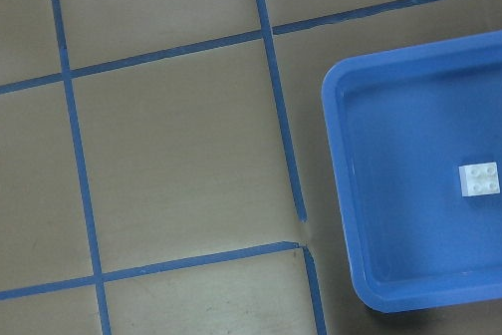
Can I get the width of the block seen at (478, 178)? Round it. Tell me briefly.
4 centimeters or so.
